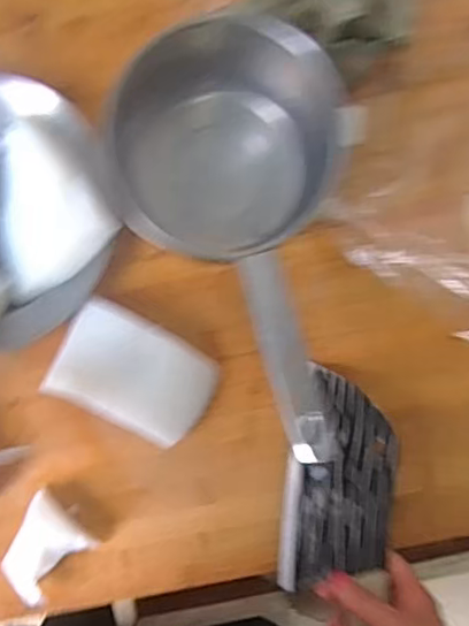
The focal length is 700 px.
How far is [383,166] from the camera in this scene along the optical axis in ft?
1.866

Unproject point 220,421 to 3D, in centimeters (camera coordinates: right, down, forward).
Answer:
(-1.2, 8.6, 54.4)

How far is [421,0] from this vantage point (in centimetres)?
60.2

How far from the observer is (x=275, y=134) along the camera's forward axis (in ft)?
1.857

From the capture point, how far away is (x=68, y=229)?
1.751 ft

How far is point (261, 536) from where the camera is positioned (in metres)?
0.532

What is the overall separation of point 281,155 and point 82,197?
154 mm

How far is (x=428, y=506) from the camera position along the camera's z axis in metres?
0.545

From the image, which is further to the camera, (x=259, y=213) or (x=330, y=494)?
(x=259, y=213)

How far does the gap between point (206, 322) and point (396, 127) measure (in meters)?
0.200

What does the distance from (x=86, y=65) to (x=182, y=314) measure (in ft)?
0.707

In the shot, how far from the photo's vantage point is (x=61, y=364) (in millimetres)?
517

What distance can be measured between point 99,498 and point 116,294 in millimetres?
164

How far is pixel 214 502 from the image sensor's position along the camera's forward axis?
21.11 inches

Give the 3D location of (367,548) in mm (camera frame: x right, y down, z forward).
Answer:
(96, 170, 499)

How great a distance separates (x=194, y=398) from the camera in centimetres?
54.0

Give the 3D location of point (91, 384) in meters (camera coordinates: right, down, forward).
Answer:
(-0.108, 0.055, 0.520)

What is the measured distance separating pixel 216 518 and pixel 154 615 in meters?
0.167

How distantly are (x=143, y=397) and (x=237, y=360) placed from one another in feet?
0.257
